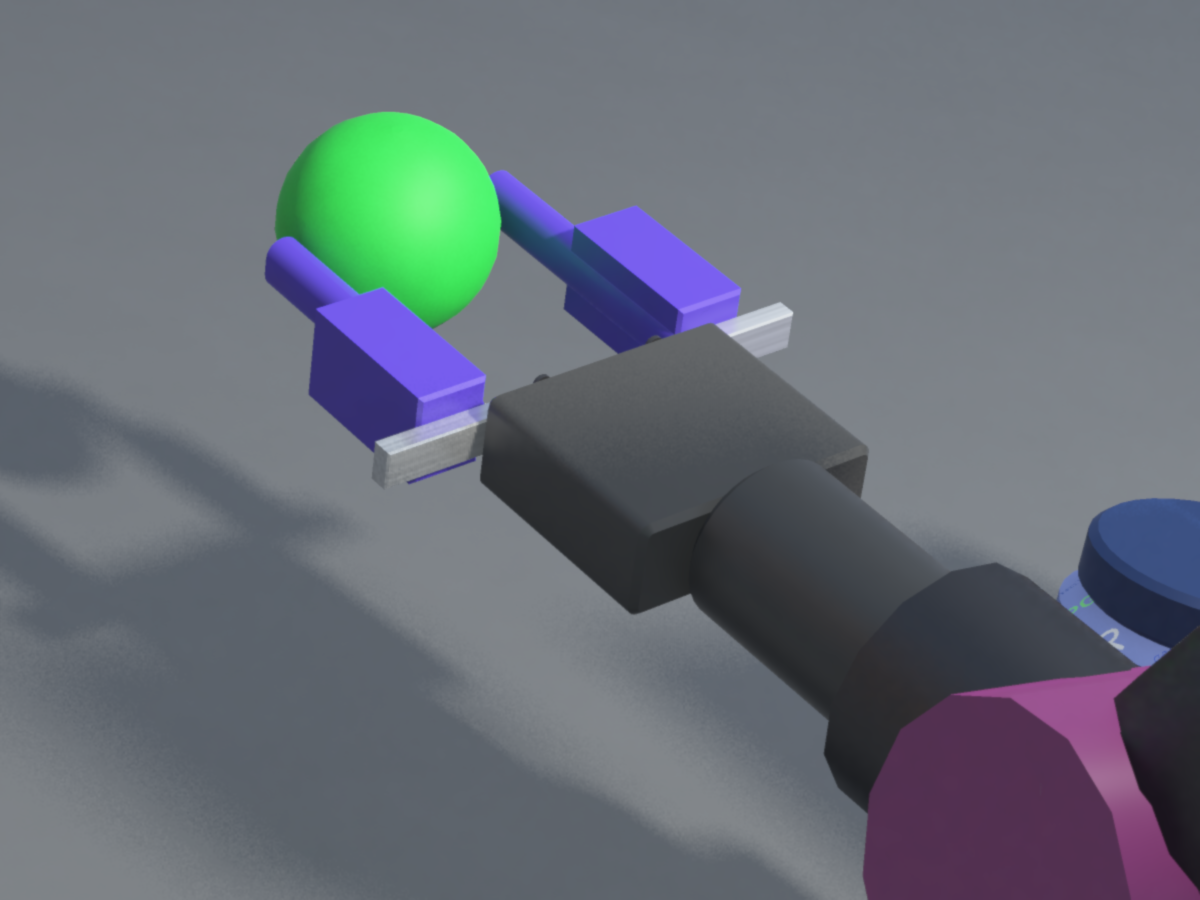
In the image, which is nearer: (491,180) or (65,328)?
(491,180)

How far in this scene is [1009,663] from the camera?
0.983m

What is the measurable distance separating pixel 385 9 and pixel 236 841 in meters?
0.694

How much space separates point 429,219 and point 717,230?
46.7 cm

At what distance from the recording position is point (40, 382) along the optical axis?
133.7cm

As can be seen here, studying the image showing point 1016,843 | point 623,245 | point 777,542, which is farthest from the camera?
point 623,245

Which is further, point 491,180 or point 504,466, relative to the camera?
point 491,180

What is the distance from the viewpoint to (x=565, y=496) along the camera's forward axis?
105.7cm

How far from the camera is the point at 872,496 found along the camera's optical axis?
138.7 centimetres

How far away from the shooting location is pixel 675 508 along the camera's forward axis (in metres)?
1.044

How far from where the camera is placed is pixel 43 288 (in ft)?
4.613

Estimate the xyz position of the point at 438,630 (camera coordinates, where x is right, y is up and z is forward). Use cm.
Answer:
(-4.4, -4.9, 123.5)

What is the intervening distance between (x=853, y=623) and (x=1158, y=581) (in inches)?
4.74

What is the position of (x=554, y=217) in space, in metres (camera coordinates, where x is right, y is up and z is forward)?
(-0.011, 0.058, 1.150)

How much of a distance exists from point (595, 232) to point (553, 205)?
43.9cm

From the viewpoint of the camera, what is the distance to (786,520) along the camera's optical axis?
3.391 feet

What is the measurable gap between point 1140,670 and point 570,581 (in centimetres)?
32.3

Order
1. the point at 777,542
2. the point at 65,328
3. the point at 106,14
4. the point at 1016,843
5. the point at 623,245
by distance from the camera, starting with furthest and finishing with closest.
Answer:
the point at 106,14 → the point at 65,328 → the point at 623,245 → the point at 777,542 → the point at 1016,843

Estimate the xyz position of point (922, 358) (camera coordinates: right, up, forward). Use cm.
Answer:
(10.6, 3.0, 150.8)

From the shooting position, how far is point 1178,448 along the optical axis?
1.479 m

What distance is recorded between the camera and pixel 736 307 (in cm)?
112.4

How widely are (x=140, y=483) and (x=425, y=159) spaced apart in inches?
7.67

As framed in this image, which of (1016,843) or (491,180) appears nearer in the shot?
(1016,843)
